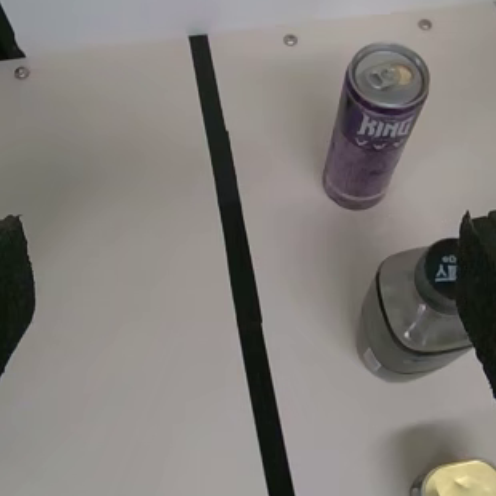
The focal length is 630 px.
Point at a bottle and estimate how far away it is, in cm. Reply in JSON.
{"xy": [410, 325], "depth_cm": 36.5}
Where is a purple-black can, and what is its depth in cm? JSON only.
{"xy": [386, 88], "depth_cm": 41.3}
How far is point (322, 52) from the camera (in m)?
0.61
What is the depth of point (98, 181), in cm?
53.7
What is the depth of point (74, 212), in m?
0.52
